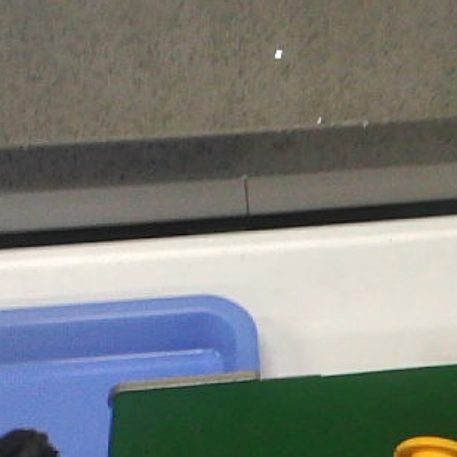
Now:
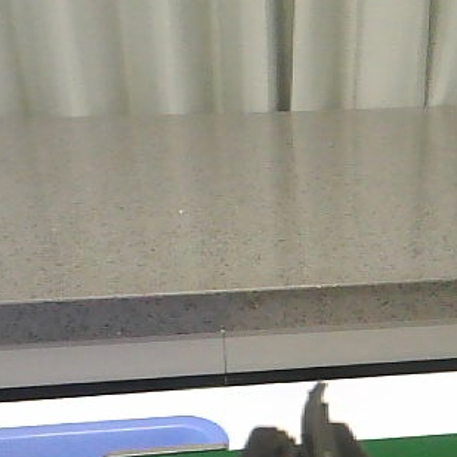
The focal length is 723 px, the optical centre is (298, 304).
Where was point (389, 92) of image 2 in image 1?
out of view
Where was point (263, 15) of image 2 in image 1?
out of view
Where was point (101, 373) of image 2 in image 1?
[102, 218]
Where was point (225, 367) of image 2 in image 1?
[248, 211]
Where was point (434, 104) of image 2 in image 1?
out of view
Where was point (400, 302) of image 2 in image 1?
out of view
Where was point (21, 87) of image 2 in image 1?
out of view
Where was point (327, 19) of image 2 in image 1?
out of view
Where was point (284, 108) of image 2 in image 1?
out of view
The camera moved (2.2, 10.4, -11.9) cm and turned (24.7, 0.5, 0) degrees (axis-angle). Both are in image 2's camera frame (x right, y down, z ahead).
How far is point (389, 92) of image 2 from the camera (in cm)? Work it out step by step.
In image 1: out of view, so can't triangulate
Depth ~ 117.3 cm
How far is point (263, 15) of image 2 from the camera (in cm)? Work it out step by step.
In image 1: out of view, so can't triangulate
Depth ~ 109.6 cm
